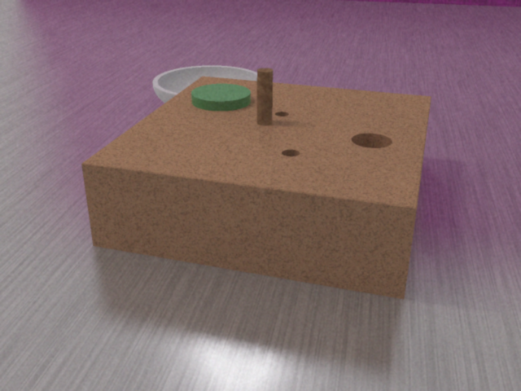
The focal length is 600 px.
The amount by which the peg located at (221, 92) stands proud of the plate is 0.3 inches.
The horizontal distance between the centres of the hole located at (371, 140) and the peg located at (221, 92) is 4.5 inches.
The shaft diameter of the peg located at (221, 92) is 1.6 inches.
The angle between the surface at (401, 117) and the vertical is 90°.
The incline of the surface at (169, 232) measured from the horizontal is 90°.
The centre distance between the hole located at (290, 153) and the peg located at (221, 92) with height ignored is 3.9 inches.
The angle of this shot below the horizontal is 27°.
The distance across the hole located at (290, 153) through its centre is 0.4 inches.
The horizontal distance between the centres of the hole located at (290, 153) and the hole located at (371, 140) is 2.0 inches.
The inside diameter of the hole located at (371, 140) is 0.9 inches.
